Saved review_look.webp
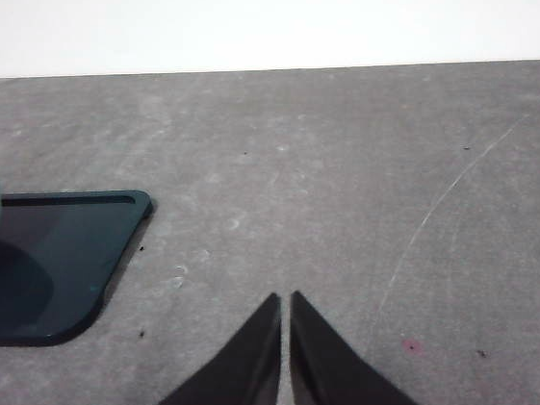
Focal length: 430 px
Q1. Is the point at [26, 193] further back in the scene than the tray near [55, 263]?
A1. yep

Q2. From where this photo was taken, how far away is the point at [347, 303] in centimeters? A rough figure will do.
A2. 27 centimeters

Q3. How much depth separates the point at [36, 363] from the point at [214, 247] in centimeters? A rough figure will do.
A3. 7 centimeters

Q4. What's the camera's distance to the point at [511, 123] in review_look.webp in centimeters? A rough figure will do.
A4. 47 centimeters

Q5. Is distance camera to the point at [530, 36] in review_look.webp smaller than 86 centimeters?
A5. yep

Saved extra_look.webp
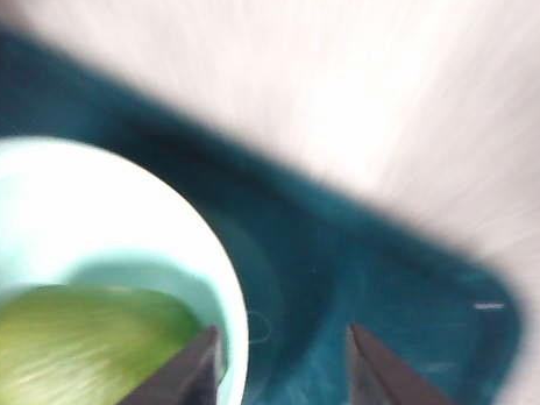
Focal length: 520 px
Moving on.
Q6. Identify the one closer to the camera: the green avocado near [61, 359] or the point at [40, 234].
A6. the green avocado near [61, 359]

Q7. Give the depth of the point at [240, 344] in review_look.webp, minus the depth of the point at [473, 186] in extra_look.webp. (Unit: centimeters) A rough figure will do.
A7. -11 centimeters

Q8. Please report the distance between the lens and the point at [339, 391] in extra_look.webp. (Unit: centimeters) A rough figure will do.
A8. 20 centimeters

